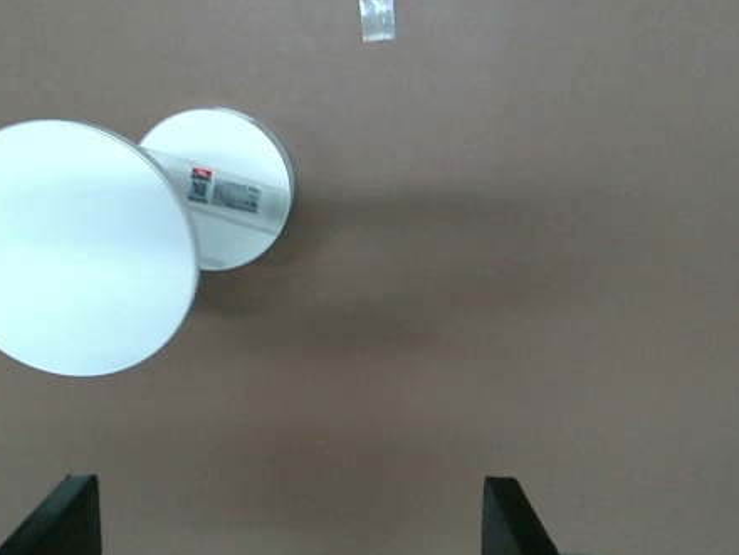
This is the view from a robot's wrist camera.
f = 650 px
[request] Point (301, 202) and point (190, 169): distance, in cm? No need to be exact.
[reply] 9 cm
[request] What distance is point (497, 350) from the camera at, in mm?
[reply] 542 mm
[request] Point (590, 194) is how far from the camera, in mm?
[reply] 507 mm
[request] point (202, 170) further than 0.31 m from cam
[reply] yes
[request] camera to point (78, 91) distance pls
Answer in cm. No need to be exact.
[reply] 47 cm
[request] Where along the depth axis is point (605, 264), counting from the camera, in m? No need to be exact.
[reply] 0.52 m
